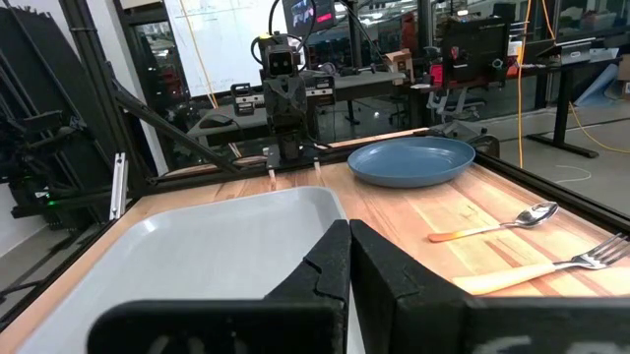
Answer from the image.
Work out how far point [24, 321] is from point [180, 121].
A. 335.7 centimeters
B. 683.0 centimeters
A
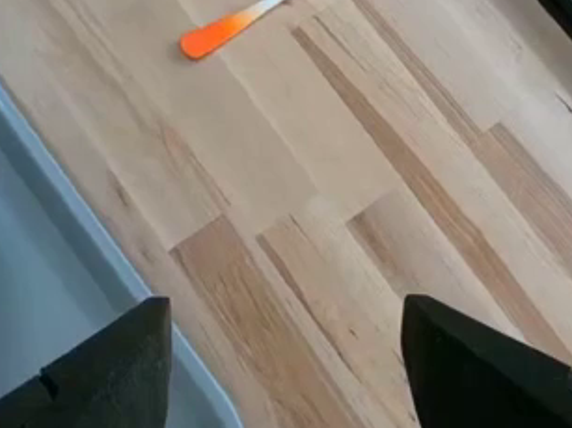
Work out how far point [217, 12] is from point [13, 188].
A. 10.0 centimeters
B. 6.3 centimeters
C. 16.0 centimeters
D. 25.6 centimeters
C
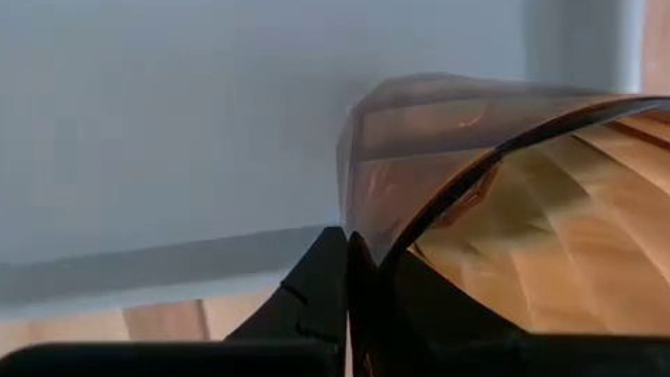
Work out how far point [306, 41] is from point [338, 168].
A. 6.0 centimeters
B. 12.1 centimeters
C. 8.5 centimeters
A
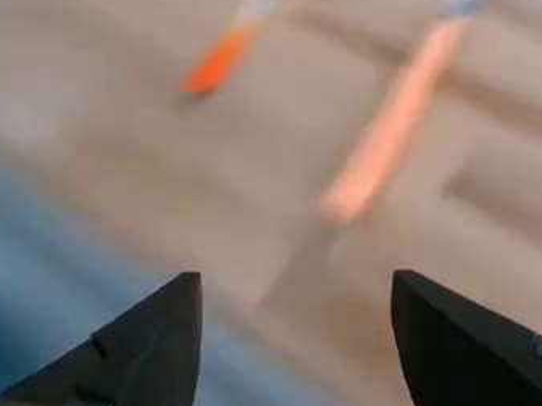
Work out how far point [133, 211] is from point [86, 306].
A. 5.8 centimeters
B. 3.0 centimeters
A
